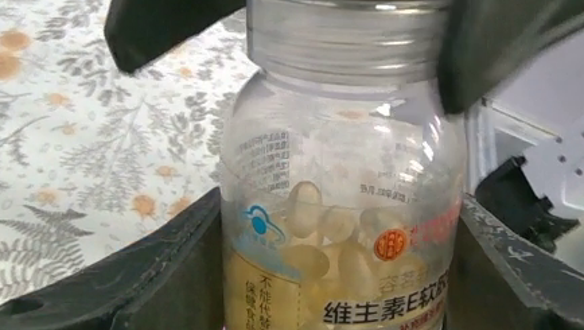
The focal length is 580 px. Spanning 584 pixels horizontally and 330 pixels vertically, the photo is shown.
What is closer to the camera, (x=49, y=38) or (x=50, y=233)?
(x=50, y=233)

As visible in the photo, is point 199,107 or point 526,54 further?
point 199,107

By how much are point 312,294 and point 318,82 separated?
0.125 feet

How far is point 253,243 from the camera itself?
0.355 feet

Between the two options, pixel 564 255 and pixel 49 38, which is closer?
pixel 49 38

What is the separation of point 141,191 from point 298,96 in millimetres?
475

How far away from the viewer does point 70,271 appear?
19.10 inches

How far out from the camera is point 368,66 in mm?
95

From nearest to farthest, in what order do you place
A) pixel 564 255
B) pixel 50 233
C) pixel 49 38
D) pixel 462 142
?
1. pixel 462 142
2. pixel 50 233
3. pixel 49 38
4. pixel 564 255

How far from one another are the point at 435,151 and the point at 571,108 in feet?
2.700

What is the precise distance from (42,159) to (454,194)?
0.501m

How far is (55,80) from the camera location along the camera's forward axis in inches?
23.68

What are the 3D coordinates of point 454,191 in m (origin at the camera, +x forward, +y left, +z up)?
(0.108, -0.031, -0.005)

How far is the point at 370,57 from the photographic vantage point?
0.307 feet

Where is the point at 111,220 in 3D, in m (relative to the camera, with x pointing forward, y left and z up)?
(0.524, 0.156, -0.047)

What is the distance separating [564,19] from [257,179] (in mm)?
71

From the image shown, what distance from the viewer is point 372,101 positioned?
0.320ft

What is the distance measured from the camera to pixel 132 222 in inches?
20.87

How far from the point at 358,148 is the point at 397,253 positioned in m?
0.021

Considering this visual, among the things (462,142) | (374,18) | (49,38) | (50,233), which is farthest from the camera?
(49,38)

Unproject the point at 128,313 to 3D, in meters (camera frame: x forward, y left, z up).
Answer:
(0.078, 0.021, -0.019)

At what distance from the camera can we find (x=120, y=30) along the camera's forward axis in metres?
0.141

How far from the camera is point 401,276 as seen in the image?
10.5cm
